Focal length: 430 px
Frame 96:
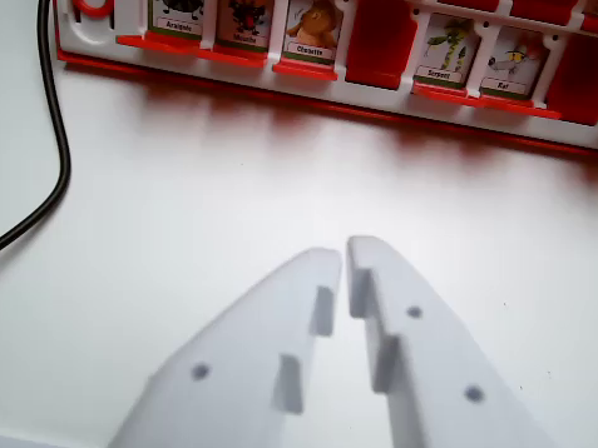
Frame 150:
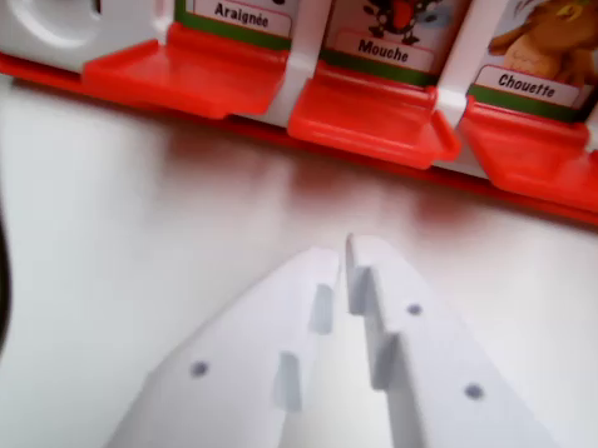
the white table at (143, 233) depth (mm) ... 104
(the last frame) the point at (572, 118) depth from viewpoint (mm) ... 93
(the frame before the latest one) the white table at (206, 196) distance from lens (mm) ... 200
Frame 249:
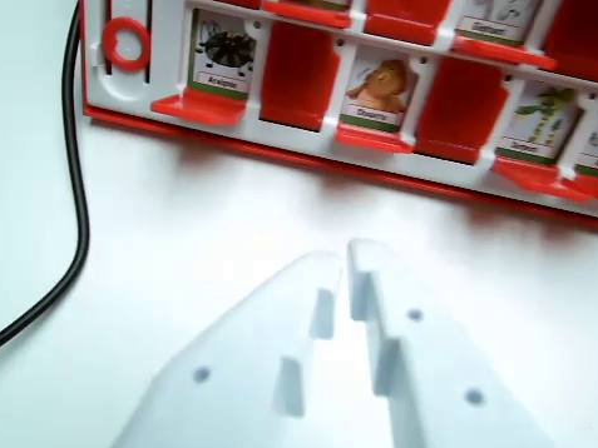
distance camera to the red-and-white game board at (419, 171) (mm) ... 176
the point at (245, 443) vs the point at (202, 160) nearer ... point at (245, 443)
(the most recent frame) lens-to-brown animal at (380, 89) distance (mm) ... 169
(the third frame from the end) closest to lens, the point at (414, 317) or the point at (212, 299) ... point at (414, 317)
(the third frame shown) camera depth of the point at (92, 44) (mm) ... 164
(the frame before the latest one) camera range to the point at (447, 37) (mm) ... 87
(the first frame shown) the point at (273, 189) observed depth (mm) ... 204
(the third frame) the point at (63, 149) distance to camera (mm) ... 183
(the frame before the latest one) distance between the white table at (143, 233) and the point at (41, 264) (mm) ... 24
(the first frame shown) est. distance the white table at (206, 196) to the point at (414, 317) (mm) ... 141
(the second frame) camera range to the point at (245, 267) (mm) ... 103
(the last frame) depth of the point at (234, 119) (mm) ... 155
